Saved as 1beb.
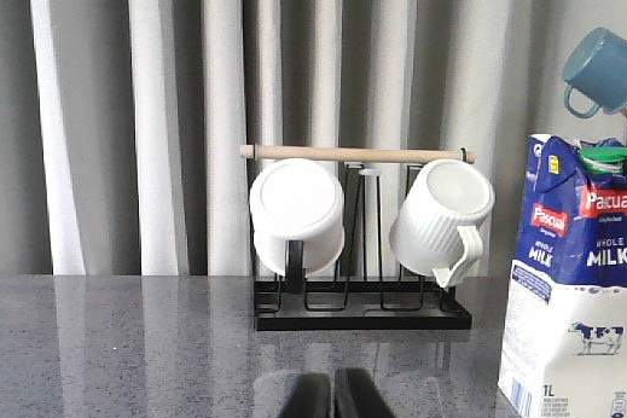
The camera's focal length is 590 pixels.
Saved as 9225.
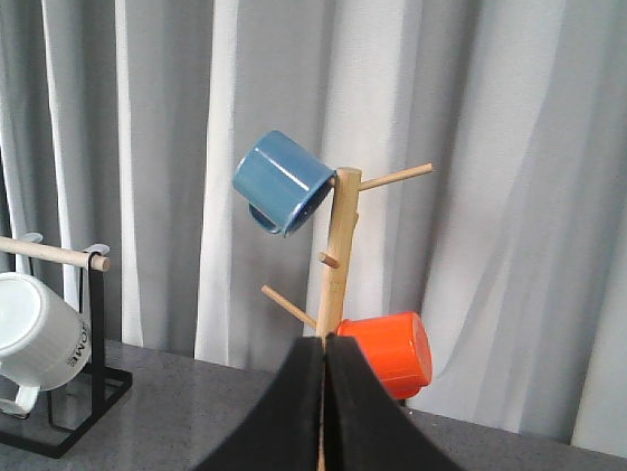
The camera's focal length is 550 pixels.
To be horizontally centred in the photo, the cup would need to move right.
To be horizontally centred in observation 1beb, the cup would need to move left.
